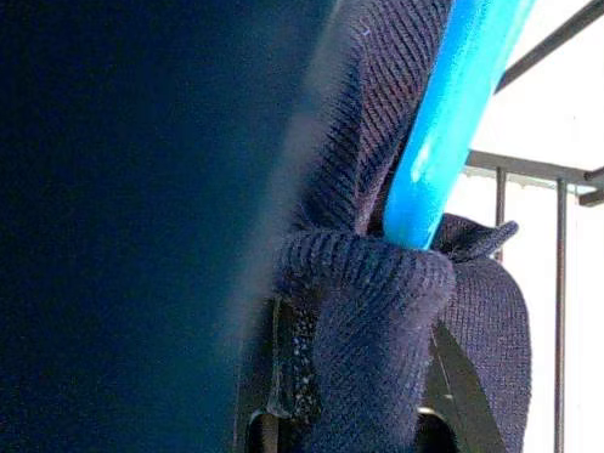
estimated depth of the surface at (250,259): 3 inches
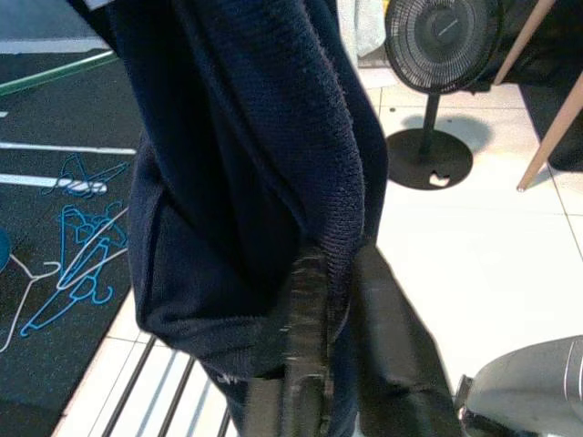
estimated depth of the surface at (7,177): 49 inches
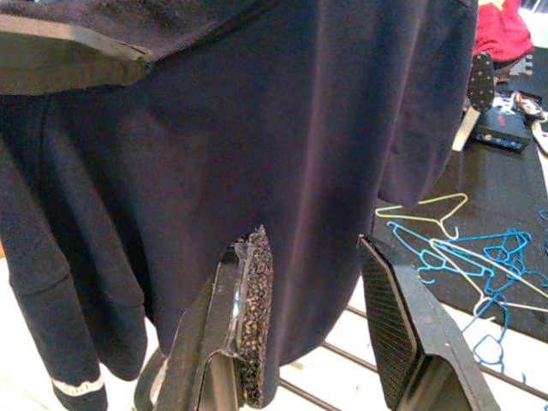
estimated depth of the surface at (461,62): 11 inches
